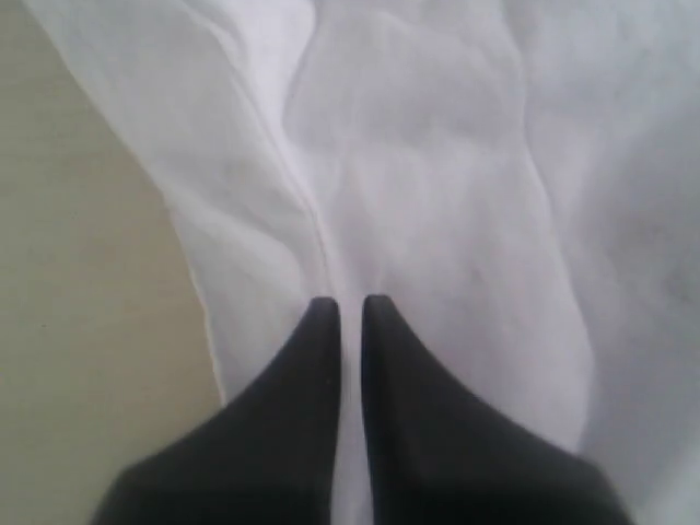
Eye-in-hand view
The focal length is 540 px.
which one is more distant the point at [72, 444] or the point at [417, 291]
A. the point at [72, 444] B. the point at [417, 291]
A.
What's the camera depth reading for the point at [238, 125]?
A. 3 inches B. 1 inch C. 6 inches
C.
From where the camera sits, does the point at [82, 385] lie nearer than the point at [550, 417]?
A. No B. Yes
A.
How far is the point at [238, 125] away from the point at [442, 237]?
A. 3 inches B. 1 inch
A.
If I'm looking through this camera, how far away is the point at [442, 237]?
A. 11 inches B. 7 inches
B.
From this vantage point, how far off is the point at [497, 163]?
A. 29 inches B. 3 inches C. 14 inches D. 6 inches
D.
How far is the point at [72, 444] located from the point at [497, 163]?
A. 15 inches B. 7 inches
B.
